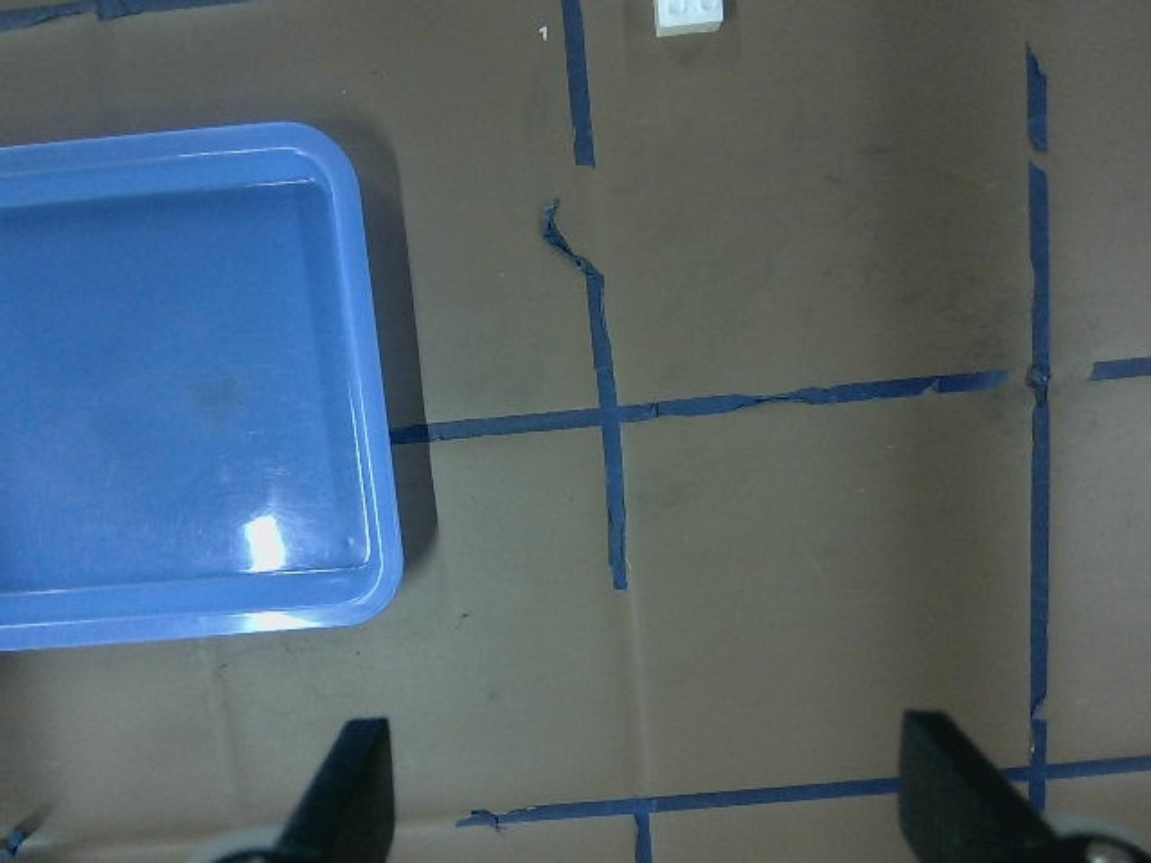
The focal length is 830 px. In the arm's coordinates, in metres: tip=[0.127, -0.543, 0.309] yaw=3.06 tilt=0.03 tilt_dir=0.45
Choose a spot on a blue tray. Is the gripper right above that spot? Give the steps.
Blue tray: at (198, 486)
Going straight down, the gripper lands at: (616, 476)
Error right in the image ~ -0.238 m
Error up in the image ~ -0.003 m
Image right, in the arm's axes = (cos(yaw), sin(yaw)) = (cos(3.06), sin(3.06)) = (-0.997, 0.082)
Image up, in the arm's axes = (-sin(yaw), cos(yaw)) = (-0.082, -0.997)
Move = error right * image right + error up * image up = -0.238 * (-0.997, 0.082) + (-0.003) * (-0.082, -0.997) = (0.238, -0.017) m
Target = tip + move = (0.127, -0.543) + (0.238, -0.017) = (0.365, -0.560) m
Distance to move = sqrt(0.238**2 + (-0.017)**2) = 0.239 m
Lined up (within 0.02 m)? 0.239 >= 0.02, so no
